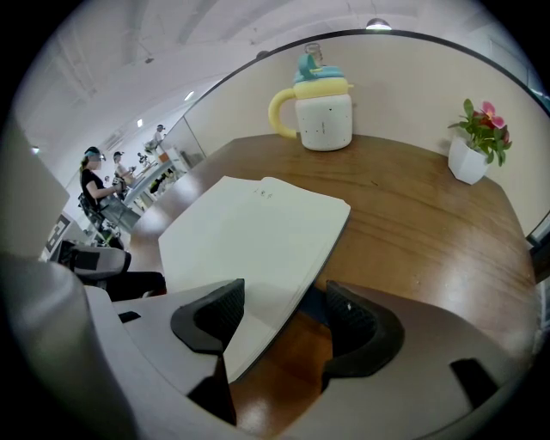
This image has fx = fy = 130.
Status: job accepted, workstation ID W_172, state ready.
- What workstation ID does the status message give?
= W_172
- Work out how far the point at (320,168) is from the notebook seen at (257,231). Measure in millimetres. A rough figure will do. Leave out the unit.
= 155
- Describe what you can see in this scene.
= A gripper with black fingertips reaches over a brown wooden table holding an open notebook, a white bottle with a yellow handle and blue top, and a small flowering plant in a white pot. A pale partition stands behind the table. To the left, people are standing in a large, bright room with other workstations.
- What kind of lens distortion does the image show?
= Strong fisheye distortion with dark corners.
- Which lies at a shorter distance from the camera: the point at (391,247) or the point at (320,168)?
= point at (391,247)
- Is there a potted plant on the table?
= Yes, a small flowering one.
